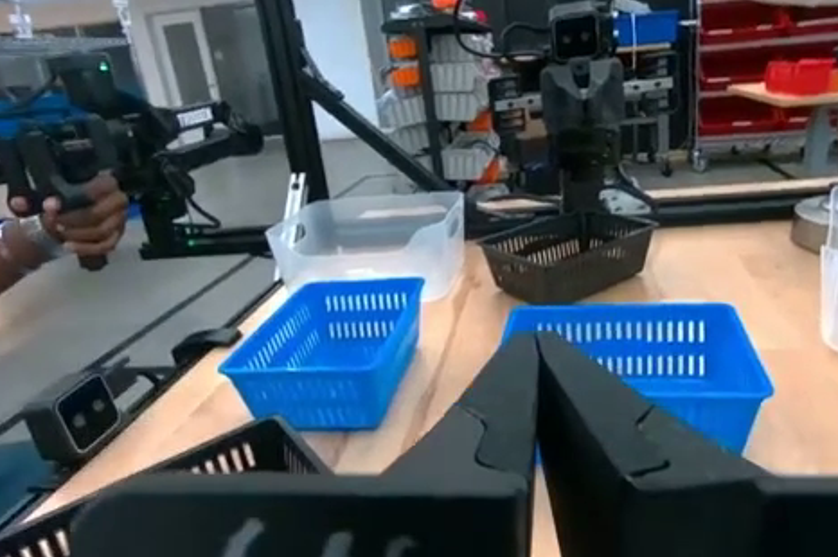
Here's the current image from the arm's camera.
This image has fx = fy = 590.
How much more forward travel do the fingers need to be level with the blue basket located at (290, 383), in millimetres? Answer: Only counting the approach direction, the blue basket located at (290, 383) is forward of the fingertip plane by 223 millimetres.
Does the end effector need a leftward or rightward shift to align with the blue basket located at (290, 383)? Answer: In this image, the blue basket located at (290, 383) sits on the gripper's left.
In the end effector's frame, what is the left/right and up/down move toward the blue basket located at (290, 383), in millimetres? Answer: The alignment correction needed for the blue basket located at (290, 383) in the gripper's own frame is 129 millimetres to the left and 152 millimetres down.
